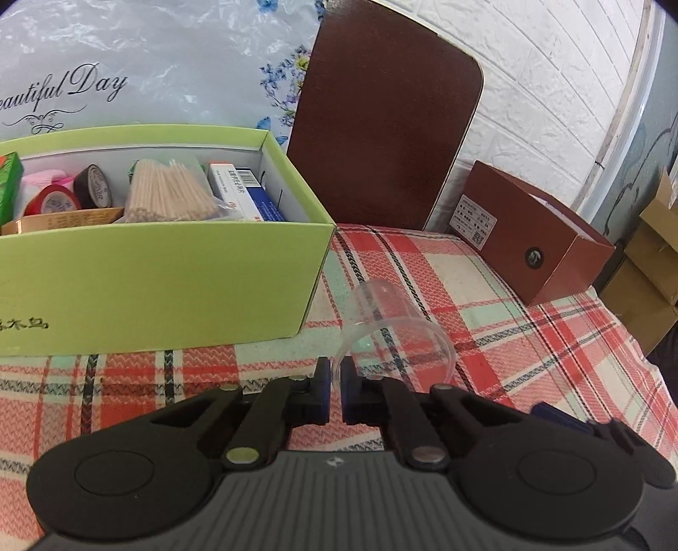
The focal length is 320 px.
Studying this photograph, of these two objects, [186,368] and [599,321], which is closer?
[186,368]

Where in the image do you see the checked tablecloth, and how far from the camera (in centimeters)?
(487, 339), 26.8 centimeters

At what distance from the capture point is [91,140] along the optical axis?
179 mm

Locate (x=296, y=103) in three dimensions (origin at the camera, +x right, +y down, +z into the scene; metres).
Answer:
(-0.034, -0.164, 0.247)

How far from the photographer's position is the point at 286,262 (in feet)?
0.501

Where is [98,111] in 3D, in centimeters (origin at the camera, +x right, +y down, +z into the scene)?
(-19.5, -14.5, 17.5)

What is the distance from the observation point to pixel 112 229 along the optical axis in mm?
101

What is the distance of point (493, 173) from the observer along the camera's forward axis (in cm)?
35.5

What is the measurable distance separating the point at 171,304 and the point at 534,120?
544 millimetres

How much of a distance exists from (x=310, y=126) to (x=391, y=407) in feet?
0.864

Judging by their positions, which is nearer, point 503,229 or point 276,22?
point 276,22

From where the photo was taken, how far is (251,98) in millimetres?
228

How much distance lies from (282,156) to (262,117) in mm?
71

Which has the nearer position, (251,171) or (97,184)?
(97,184)

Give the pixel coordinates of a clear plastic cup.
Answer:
(394, 335)

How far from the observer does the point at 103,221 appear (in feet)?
0.503

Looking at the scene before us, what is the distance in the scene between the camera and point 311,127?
26.9 centimetres

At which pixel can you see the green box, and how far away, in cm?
[170, 280], 13.1 cm

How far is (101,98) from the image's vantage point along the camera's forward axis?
169 millimetres

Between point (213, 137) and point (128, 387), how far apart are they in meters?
0.201
